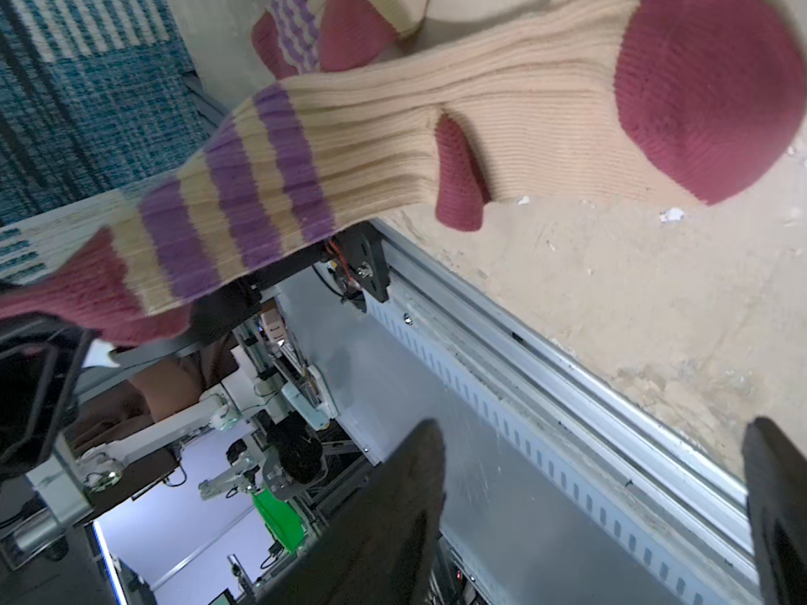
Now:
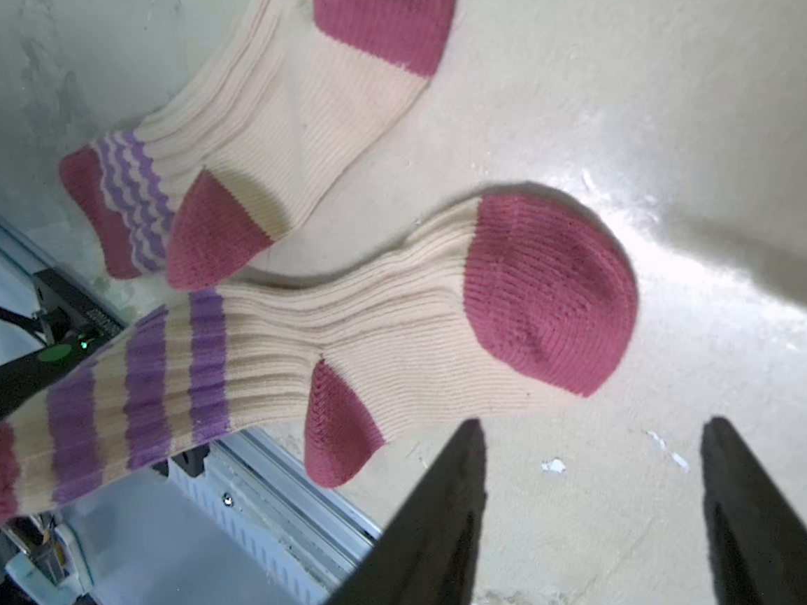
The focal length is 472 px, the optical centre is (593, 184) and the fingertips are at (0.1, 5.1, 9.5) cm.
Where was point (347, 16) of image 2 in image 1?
out of view
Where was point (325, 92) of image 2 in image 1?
out of view
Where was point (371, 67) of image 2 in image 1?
out of view
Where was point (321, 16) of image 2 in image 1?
out of view
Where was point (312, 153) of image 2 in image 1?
out of view
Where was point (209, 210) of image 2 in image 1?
[344, 6]
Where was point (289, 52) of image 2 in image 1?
out of view
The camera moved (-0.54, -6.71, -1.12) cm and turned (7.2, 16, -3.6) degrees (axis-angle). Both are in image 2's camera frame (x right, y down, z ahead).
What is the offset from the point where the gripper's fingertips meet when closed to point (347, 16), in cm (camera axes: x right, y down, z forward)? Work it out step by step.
Same point in image 1: out of view, so can't triangulate
Estimated depth ≈ 13.4 cm
Right of the camera ≈ -7.0 cm
Down from the camera ≈ -4.4 cm
From the fingertips = (right, down, depth) − fingertips = (-7.0, -4.4, 13.4) − (0.1, 5.1, 9.5) = (-7.1, -9.5, 3.9) cm
Would closing now pinch that exact spot? no
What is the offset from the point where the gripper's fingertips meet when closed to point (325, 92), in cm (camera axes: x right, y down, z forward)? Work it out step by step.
Same point in image 1: out of view, so can't triangulate
Estimated depth ≈ 15.6 cm
Right of the camera ≈ -8.9 cm
Down from the camera ≈ -2.8 cm
From the fingertips = (right, down, depth) − fingertips = (-8.9, -2.8, 15.6) − (0.1, 5.1, 9.5) = (-9.0, -7.9, 6.1) cm
Would closing now pinch that exact spot? no
